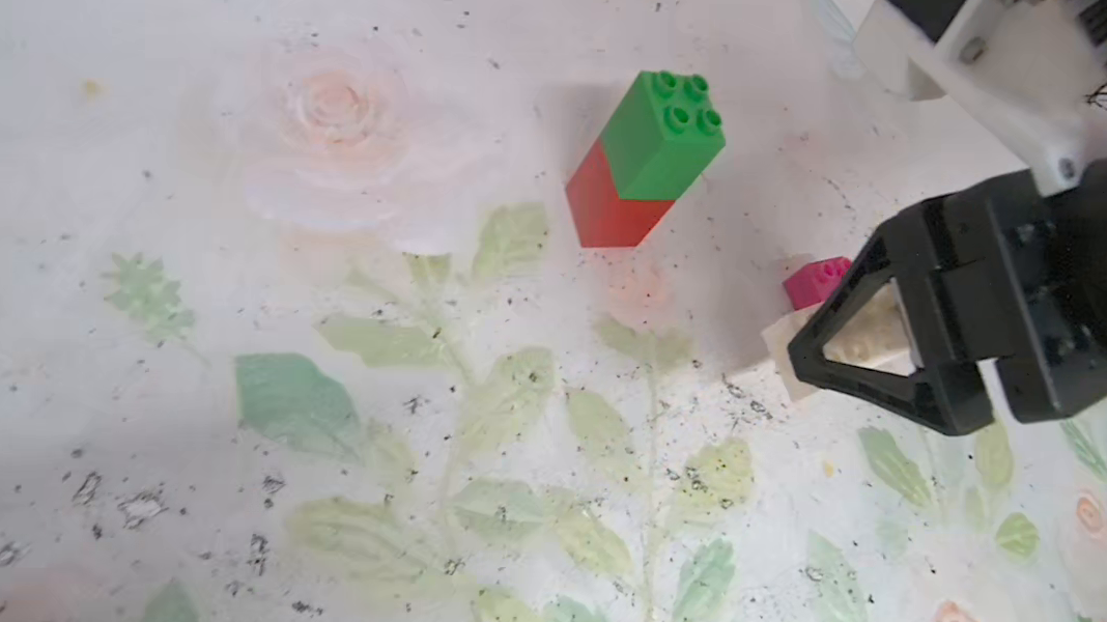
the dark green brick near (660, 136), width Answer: Approximately 5.3 centimetres.
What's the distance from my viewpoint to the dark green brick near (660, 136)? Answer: Approximately 27.4 centimetres.
